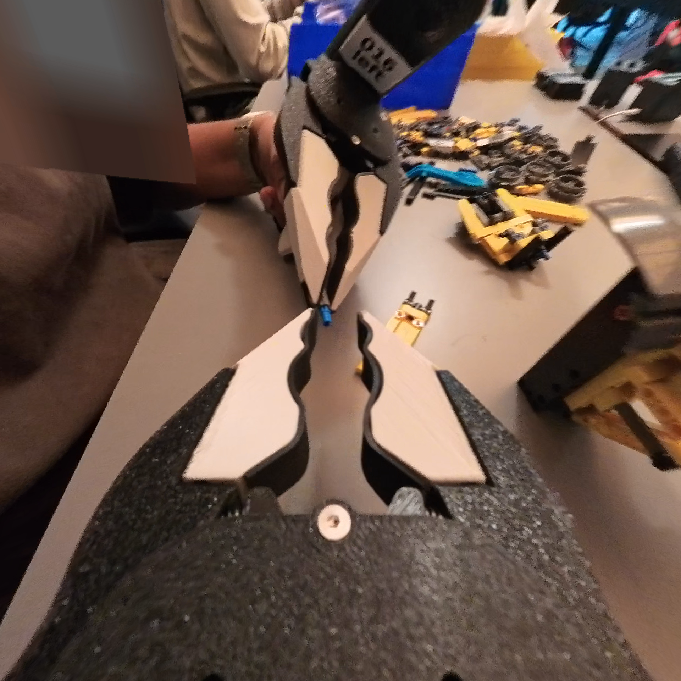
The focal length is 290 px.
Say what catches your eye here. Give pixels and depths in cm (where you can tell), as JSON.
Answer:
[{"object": "pin", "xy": [325, 315]}, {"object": "yellow part-built model", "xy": [508, 232], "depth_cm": 25.4}, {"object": "yellow assembly", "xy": [608, 398], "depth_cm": 14.8}]

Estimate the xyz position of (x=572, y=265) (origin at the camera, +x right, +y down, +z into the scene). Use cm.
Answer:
(22.2, -7.1, 27.3)

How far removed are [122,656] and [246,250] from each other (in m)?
0.288

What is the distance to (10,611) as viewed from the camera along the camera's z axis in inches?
5.26

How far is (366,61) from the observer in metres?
0.180

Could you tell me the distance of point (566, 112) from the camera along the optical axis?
50.0 centimetres

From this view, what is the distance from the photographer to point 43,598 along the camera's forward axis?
0.447 ft

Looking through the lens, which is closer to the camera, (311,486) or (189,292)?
(311,486)

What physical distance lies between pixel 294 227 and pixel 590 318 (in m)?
0.161

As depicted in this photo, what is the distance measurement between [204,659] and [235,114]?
1183 mm

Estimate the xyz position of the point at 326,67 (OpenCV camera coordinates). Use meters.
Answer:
(-0.009, -0.171, 0.179)

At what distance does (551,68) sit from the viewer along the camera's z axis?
1.924 ft

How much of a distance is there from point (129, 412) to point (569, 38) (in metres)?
4.537

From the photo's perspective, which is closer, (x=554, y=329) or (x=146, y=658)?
(x=146, y=658)

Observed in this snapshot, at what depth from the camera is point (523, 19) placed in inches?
22.23

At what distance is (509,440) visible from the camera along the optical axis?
0.072 m

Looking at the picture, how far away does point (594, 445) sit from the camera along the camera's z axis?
0.178 metres

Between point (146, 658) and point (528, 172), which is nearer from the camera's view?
point (146, 658)
